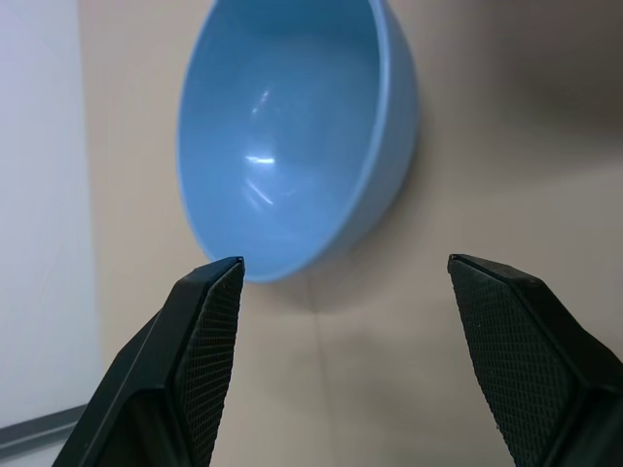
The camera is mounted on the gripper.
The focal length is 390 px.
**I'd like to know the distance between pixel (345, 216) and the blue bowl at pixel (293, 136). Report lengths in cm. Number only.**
11.1

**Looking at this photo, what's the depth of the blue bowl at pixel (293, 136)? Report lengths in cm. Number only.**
22.8

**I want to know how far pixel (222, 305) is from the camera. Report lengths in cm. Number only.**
8.1

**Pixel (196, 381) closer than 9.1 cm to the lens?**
yep

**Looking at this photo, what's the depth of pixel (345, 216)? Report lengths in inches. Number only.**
5.3

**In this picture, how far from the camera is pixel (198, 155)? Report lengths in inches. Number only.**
9.1

